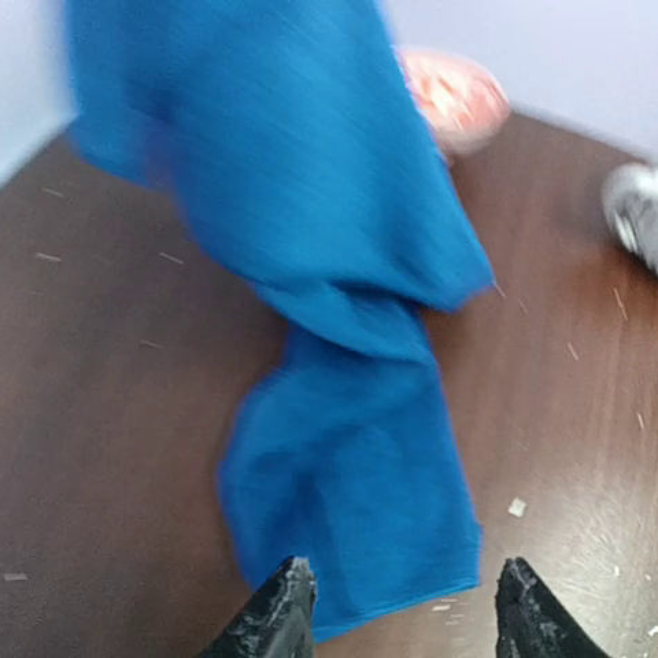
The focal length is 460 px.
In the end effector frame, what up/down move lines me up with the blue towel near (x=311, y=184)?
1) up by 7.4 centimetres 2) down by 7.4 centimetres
1
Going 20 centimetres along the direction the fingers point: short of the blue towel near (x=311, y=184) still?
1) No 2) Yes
1
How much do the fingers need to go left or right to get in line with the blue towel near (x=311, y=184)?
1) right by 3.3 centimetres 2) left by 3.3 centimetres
2
